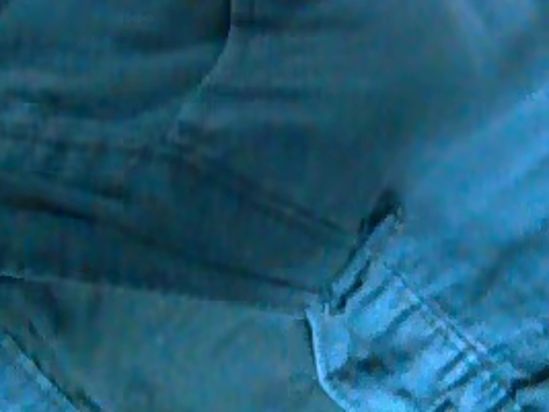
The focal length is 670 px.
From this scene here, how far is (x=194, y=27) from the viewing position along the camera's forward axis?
209 mm

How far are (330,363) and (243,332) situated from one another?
2.7 centimetres

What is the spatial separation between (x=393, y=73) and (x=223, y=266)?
0.079 m

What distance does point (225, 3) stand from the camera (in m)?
0.210

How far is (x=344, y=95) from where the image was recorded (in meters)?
0.205

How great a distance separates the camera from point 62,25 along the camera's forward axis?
0.208 m

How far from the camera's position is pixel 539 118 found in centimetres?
21.1

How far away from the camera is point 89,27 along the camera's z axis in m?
0.208

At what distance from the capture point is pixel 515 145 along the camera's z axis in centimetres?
21.0

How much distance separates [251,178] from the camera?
20.1 cm

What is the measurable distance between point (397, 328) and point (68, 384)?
9.6cm

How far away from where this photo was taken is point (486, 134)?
0.207m

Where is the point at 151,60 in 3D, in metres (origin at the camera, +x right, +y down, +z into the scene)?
(-0.039, -0.046, 0.206)

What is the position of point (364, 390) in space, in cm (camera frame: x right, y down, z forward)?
(2.6, 5.3, 20.2)

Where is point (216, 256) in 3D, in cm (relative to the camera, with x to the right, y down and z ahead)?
(-1.7, 1.4, 19.7)
